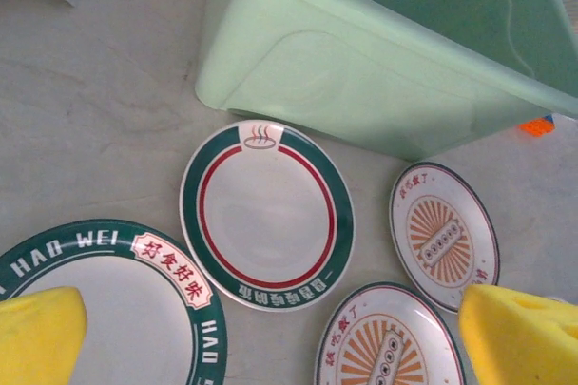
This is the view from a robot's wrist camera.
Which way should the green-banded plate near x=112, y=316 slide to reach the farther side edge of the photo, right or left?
Right
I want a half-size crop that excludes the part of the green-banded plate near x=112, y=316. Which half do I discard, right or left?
Left
